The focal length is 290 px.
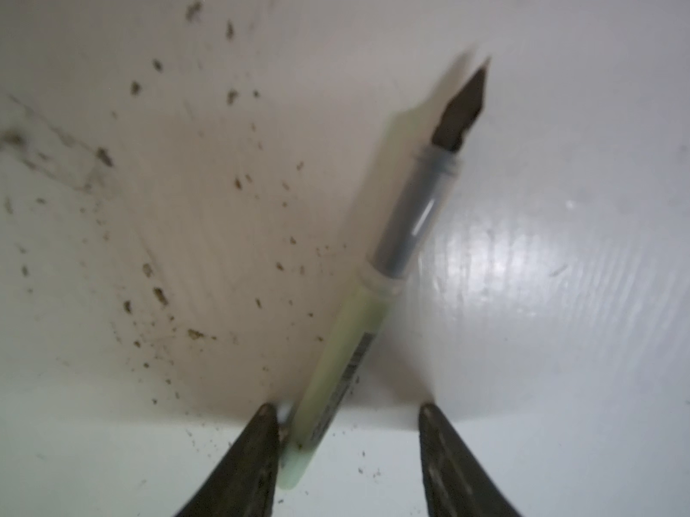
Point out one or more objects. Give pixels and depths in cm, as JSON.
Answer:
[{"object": "slim pale green pen", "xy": [354, 340], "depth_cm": 7.7}, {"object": "white table", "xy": [563, 313], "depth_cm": 7.5}]

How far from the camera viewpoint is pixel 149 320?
0.081 m

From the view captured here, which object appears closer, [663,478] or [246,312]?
[246,312]

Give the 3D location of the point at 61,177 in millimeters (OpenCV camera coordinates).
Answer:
(-63, -17, 65)

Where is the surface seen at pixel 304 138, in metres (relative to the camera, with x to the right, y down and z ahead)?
(-0.008, -0.023, 0.060)

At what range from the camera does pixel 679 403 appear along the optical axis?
0.283 feet

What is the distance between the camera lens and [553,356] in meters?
0.081

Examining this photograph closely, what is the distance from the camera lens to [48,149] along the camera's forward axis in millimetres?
63

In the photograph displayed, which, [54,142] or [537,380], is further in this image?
[537,380]

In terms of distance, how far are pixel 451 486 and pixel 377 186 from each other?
6.6 cm

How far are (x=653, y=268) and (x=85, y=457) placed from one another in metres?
0.187

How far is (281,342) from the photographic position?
0.083 metres

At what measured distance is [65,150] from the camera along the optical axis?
6.3 centimetres

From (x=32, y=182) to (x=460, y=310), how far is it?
4.16 inches

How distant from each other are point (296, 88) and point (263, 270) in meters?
0.040

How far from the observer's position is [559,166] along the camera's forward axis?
0.059 meters

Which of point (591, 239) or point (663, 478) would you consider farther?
point (663, 478)

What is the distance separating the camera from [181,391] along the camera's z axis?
0.092 m
